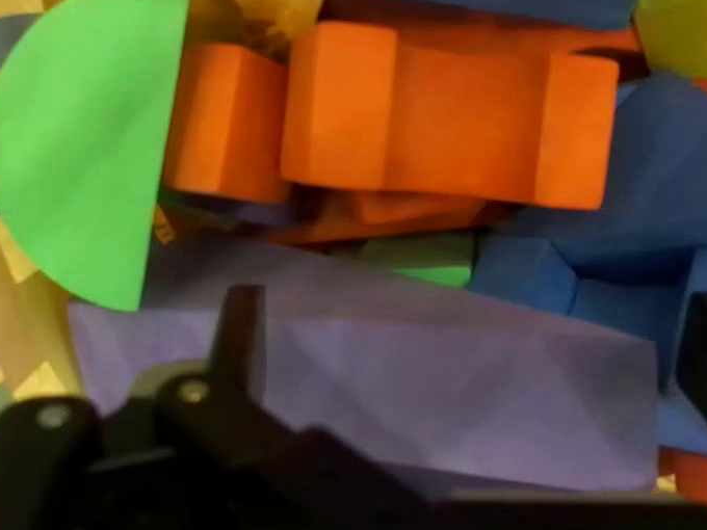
The object referred to as the orange notched block near [461, 129] is roughly 7.9 cm long.
The long purple block near [461, 389] and the green semicircular block near [85, 138] are 10.3 cm apart.
